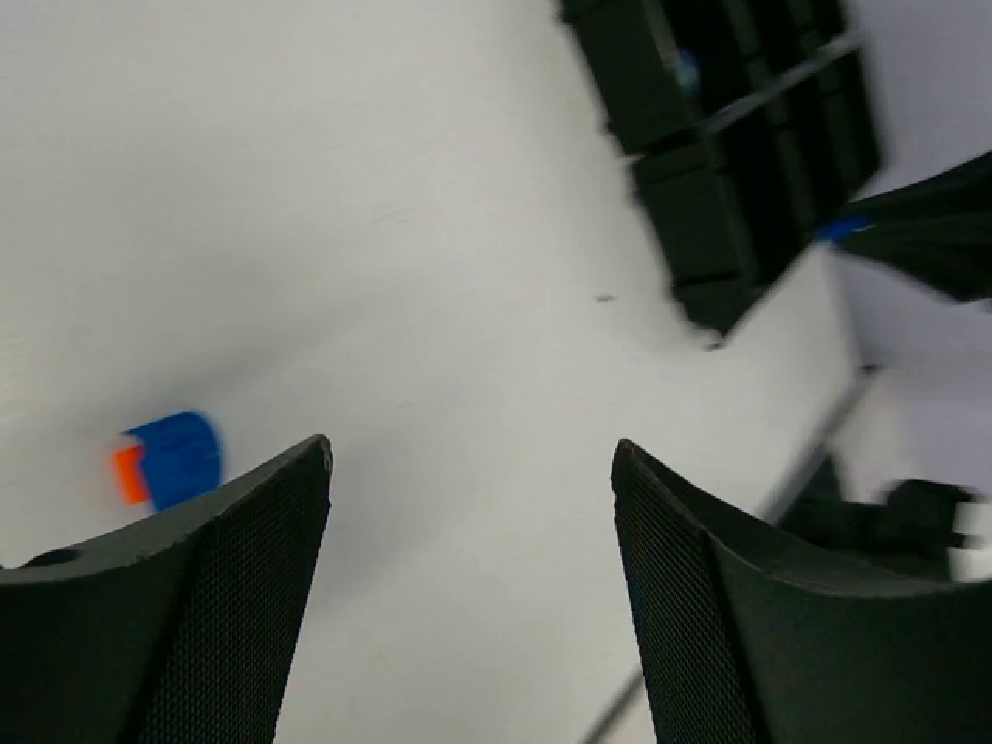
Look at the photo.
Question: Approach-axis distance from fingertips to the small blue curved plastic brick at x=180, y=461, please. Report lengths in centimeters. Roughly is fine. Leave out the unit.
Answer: 5

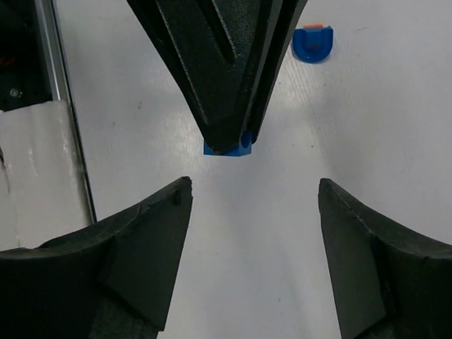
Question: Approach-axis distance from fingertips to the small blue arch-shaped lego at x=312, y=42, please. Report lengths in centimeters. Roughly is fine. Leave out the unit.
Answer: 26

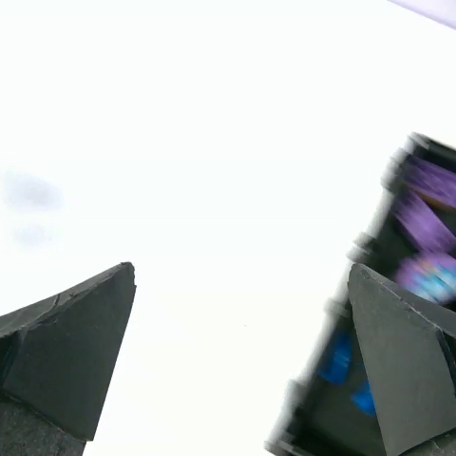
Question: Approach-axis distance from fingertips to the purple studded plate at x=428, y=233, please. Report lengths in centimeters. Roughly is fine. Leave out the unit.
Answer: 16

